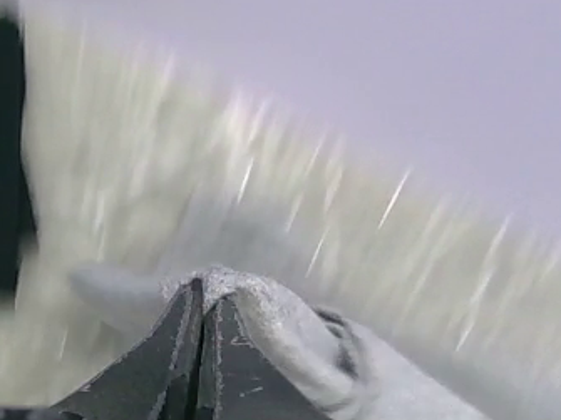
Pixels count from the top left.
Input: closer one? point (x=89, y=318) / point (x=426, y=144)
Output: Point (x=89, y=318) is nearer the lens.
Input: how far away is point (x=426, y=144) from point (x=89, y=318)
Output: Close to 36.1 centimetres.
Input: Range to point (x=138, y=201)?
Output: Roughly 58.1 centimetres.
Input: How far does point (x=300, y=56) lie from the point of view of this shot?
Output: Approximately 56.7 centimetres.
